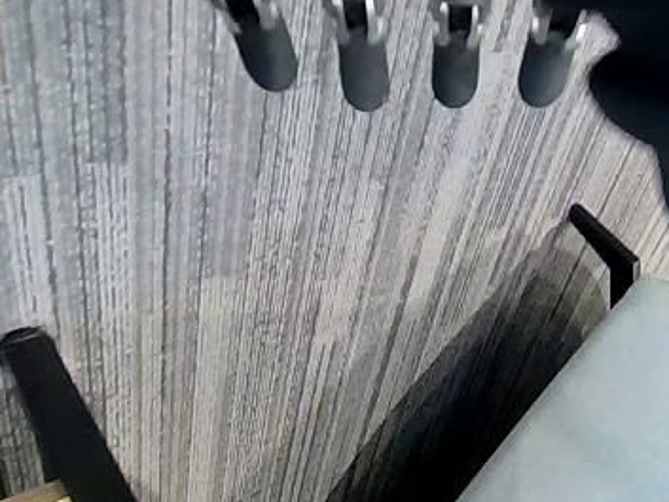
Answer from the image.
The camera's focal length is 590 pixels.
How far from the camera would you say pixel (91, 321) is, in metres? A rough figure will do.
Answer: 0.41 m
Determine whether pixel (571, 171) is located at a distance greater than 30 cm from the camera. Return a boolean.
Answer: true
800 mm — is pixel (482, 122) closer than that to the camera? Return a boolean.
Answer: true
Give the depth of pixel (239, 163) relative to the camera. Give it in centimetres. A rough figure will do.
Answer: 41 cm
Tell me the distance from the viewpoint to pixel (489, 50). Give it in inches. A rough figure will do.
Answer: 19 in
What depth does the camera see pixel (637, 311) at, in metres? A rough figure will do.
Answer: 0.55 m
